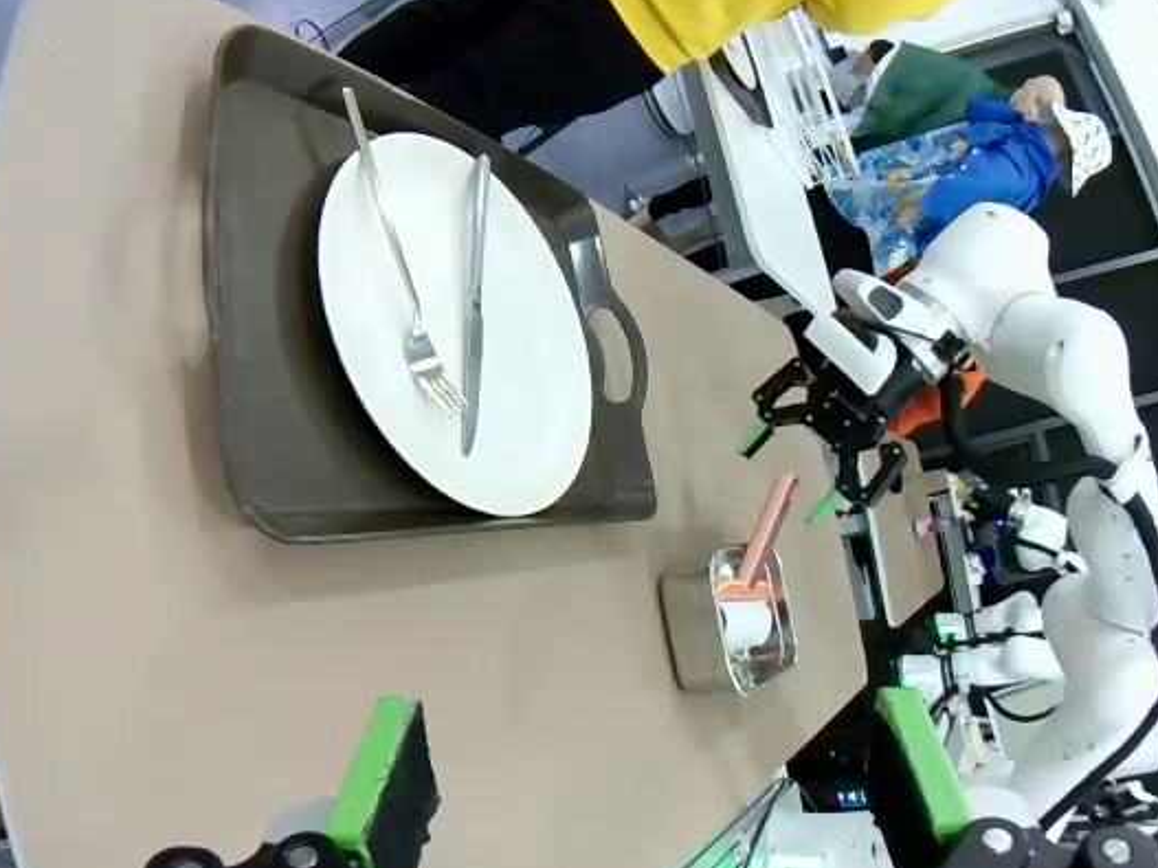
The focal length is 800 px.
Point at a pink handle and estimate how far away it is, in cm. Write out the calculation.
Position in the image: (765, 532)
Edges: (744, 584), (790, 475)
Size in pixels = √((790 − 744)² + (584 − 475)²) = 118 px
Real size ≈ 10.7 cm
Depth = focal length × real size / size in pixels = 800 × 10.7 / 118 = 72.5 cm
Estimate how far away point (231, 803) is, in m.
0.289
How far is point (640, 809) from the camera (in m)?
0.563
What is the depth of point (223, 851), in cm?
27.7
